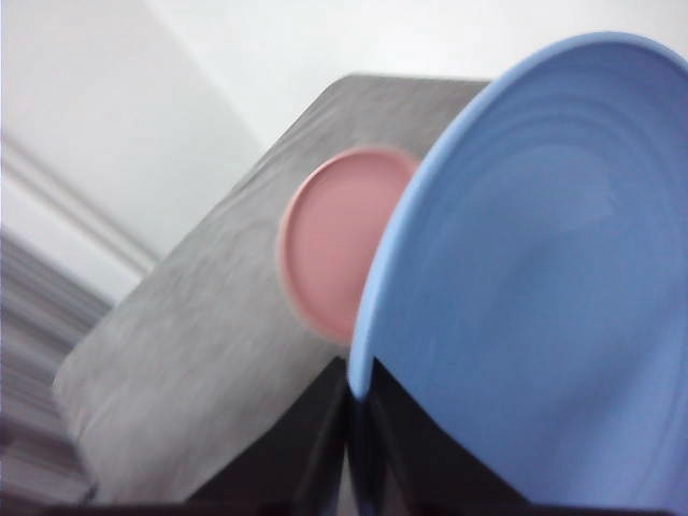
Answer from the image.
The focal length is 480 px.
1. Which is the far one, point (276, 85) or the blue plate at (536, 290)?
point (276, 85)
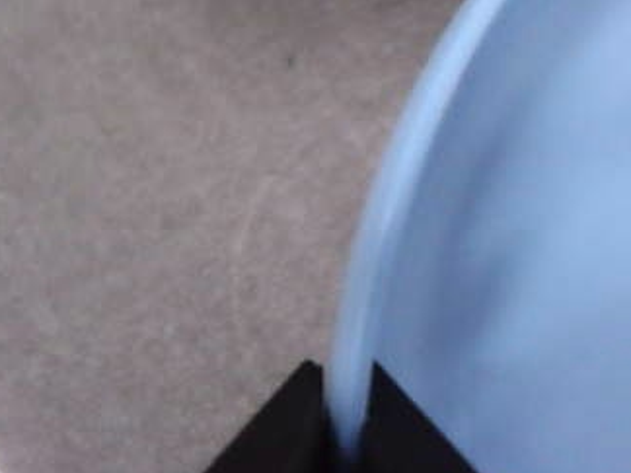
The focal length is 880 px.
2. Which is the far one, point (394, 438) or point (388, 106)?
point (388, 106)
